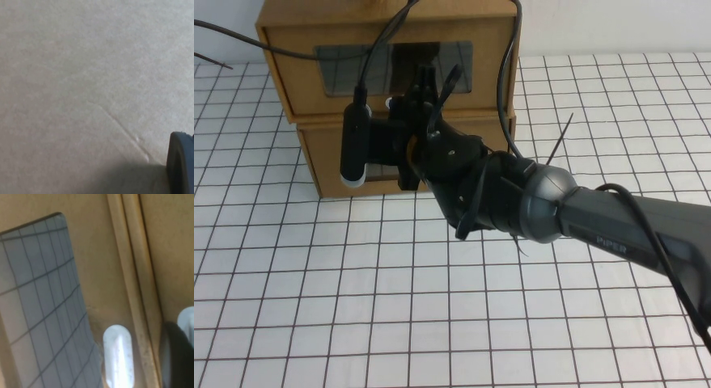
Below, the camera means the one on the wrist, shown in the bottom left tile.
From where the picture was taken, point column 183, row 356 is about 7.5cm away.
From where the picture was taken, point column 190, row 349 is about 8.1cm away.
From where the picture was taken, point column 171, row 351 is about 8.1cm away.
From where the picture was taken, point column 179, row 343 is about 8.6cm away.
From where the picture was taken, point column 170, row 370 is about 6.6cm away.
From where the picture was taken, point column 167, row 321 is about 11.5cm away.
